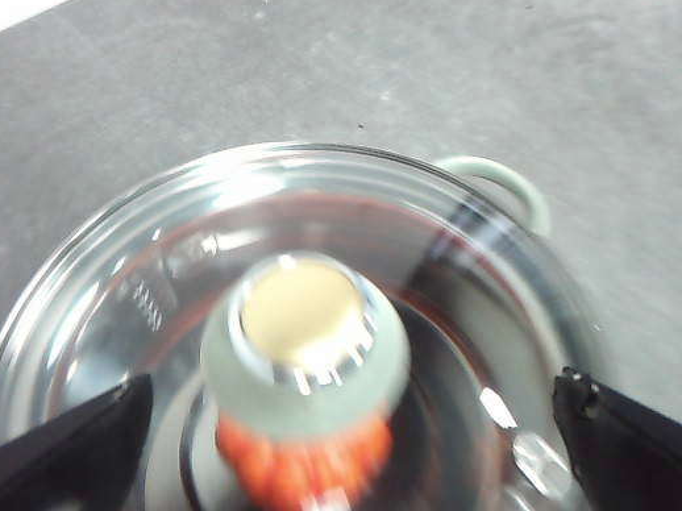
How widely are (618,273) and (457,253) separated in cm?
19.2

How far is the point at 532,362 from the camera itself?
0.260 meters

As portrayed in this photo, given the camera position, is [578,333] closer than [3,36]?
Yes

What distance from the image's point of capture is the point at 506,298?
274mm

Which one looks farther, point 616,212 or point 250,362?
point 616,212

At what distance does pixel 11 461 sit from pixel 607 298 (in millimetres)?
396

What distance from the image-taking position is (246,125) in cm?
48.7

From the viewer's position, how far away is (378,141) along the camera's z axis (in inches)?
18.93

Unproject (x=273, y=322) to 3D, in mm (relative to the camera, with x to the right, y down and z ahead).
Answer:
(-21, 21, 187)

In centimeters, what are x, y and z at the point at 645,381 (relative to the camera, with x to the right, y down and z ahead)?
(19.5, 8.1, 37.9)

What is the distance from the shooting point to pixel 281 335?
18.5 centimetres

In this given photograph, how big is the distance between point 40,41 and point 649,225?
52.8 centimetres

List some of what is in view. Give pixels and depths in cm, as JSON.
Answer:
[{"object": "orange pumpkin", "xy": [300, 465], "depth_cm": 25.2}, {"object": "pot handle", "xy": [503, 183], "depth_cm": 30.4}, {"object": "knob", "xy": [303, 328], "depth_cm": 18.6}]

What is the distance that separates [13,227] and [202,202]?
0.734 feet

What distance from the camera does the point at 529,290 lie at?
0.267 meters

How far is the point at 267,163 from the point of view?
0.293 meters

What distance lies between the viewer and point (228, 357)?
0.648 ft

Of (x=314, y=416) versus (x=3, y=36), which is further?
(x=3, y=36)
